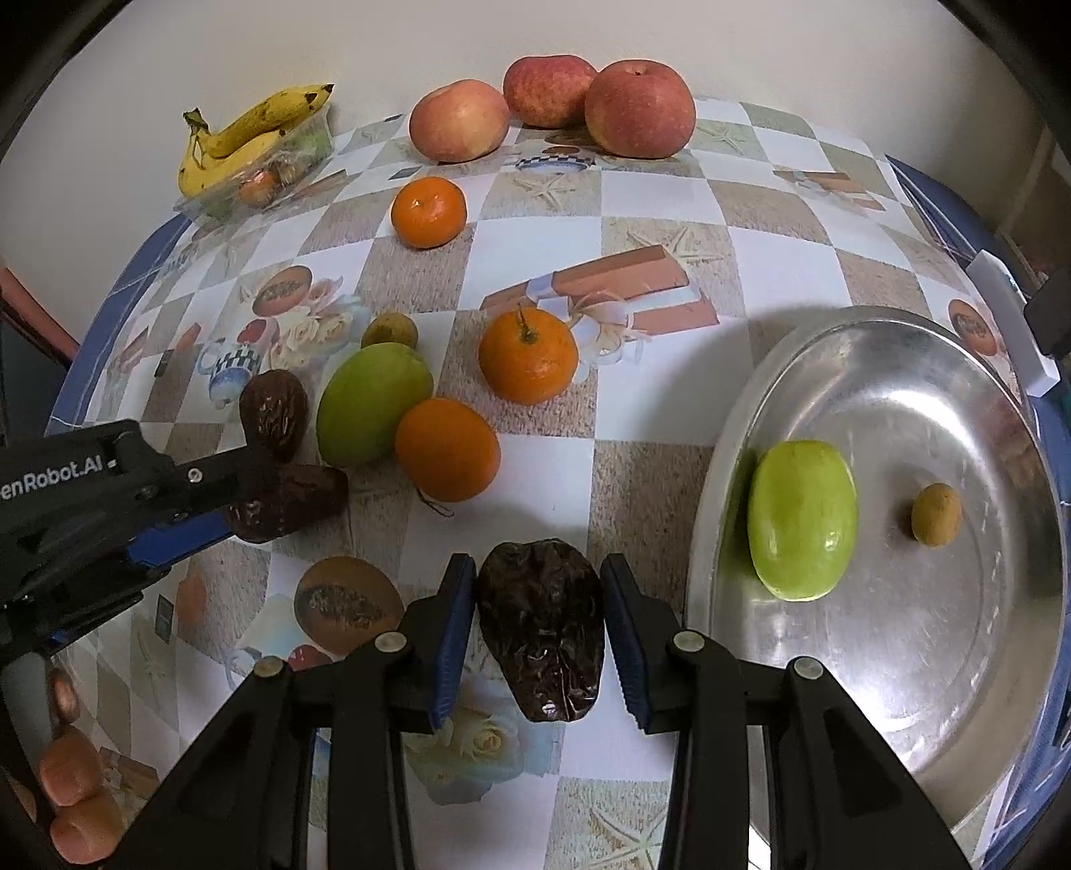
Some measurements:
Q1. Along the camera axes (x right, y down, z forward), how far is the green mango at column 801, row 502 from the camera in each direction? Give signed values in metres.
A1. (0.078, 0.012, 0.101)

